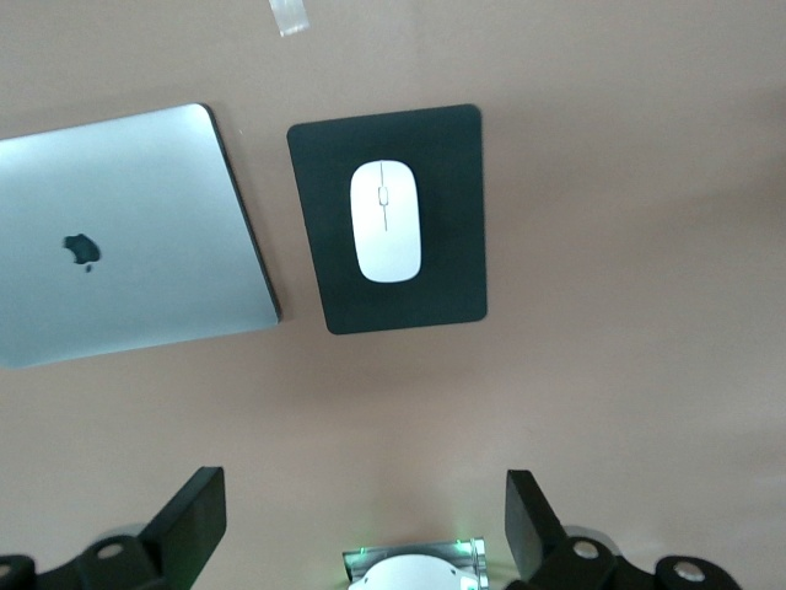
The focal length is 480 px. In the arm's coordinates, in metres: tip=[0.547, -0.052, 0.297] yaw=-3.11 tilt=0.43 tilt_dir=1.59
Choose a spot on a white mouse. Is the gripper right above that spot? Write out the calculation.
White mouse: at (383, 191)
Going straight down, the gripper lands at: (385, 208)
Error right in the image ~ -0.002 m
Error up in the image ~ 0.015 m
Image right, in the arm's axes = (cos(yaw), sin(yaw)) = (cos(-3.11), sin(-3.11)) = (-1.000, -0.032)
Image up, in the arm's axes = (-sin(yaw), cos(yaw)) = (0.032, -1.000)
Move = error right * image right + error up * image up = -0.002 * (-1.000, -0.032) + 0.015 * (0.032, -1.000) = (0.002, -0.015) m
New position = tip + move = (0.547, -0.052) + (0.002, -0.015) = (0.549, -0.067) m
Length of the move = sqrt(0.002**2 + (-0.015)**2) = 0.015 m
Lined up (within 0.02 m)? 0.015 < 0.02, so yes
